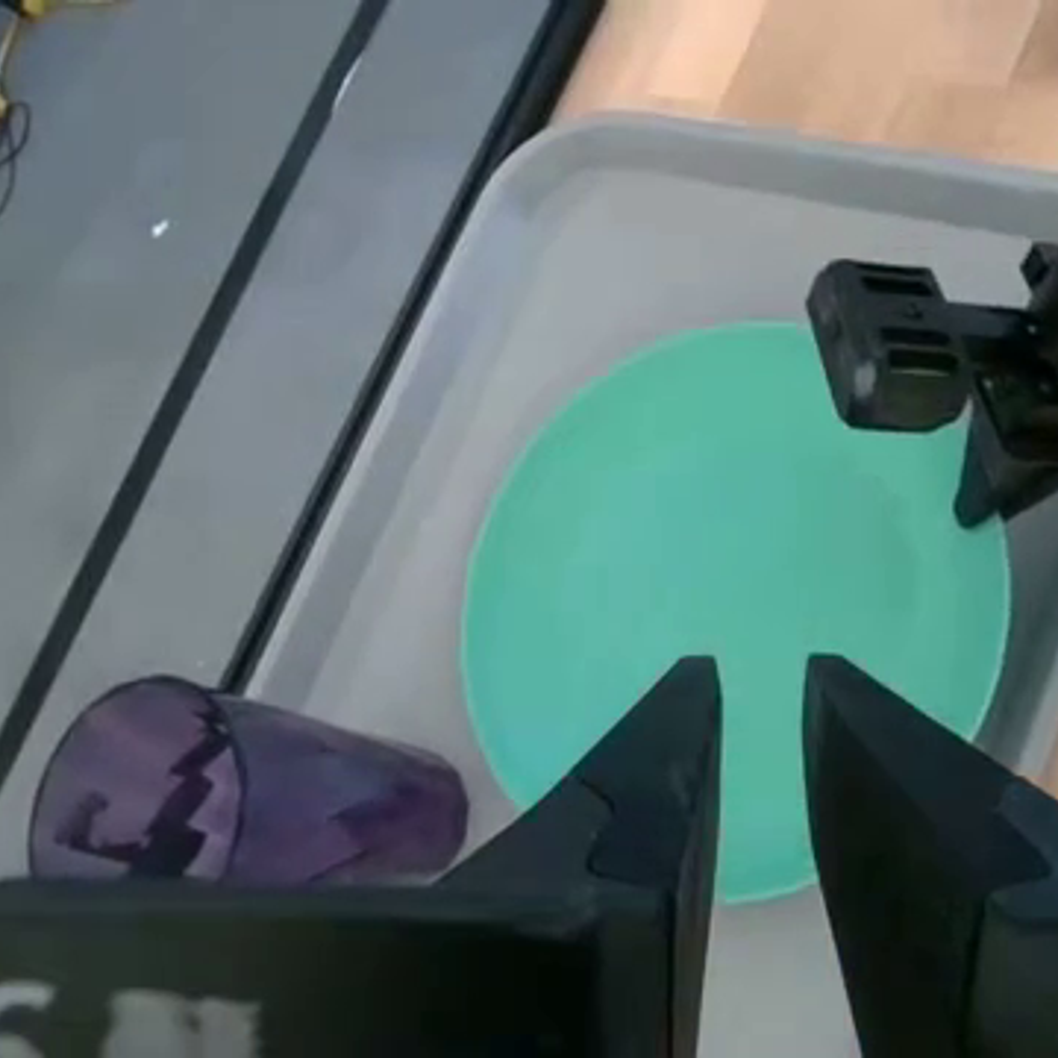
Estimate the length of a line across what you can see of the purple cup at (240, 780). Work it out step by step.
Real span ≈ 17.1 cm
Edges: (46, 775), (464, 787)
Span in the image = √((464 - 46)² + (787 - 775)²) = 418 px
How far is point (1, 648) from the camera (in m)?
1.866
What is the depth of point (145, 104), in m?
2.139
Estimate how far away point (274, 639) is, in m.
0.489
